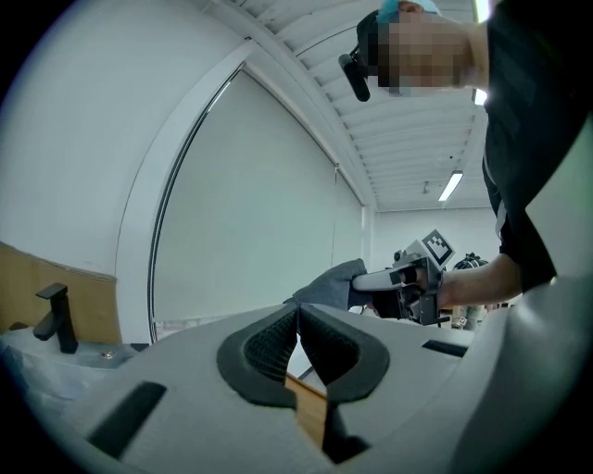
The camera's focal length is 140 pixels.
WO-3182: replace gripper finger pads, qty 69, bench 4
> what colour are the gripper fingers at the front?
The fingers are black.
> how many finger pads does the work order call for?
69 pads
> For this photo, is pixel <406, 155> or the ribbed white ceiling at <408, 139> closer to the camera?
the ribbed white ceiling at <408, 139>
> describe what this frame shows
A fisheye wrist view looks past black gripper fingers to a person in dark clothing with a handheld device bearing a square black-and-white marker, in a white room with a large pale blind.
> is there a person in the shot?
Yes, someone is at the upper right with their face pixelated.
> Pick the nearer of pixel <276, 136> and pixel <396, 161>.
pixel <276, 136>
> Give the depth of pixel <387, 205> relative to the camera. (Unit: meters)
3.81m
> From the camera's viewpoint, is pixel <352, 249> closer in than pixel <317, 273>? (yes/no)
no
